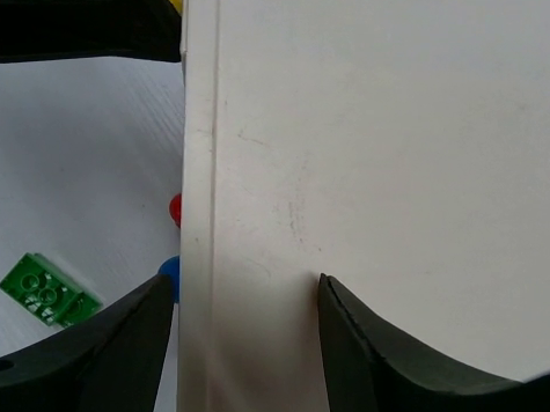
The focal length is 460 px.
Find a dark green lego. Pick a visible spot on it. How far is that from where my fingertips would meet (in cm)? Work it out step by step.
Where the fingertips would meet: pixel (243, 285), depth ≈ 14.9 cm
Dark green lego: pixel (35, 282), depth ≈ 33.4 cm
Ahead = object depth - fingertip depth = 33.4 - 14.9 = 18.5 cm
Right of the fingertips ≈ -16.3 cm
Down from the fingertips ≈ 1.9 cm
Distance = √(ahead² + right² + down²) = √(18.5² + (-16.3)² + 1.9²) = 24.7 cm
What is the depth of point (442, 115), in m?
0.16
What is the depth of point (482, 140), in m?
0.16
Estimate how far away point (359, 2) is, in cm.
15.3
